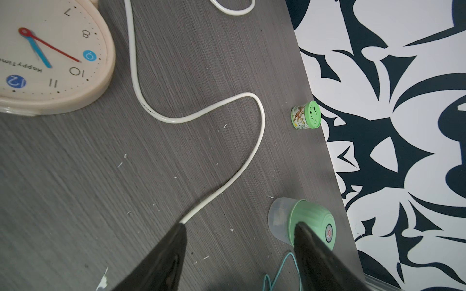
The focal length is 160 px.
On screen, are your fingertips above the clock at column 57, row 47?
no
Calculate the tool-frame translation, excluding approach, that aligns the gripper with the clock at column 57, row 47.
16.5 cm to the left, 9.1 cm up
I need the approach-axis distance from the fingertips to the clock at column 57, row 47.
approximately 10.6 cm
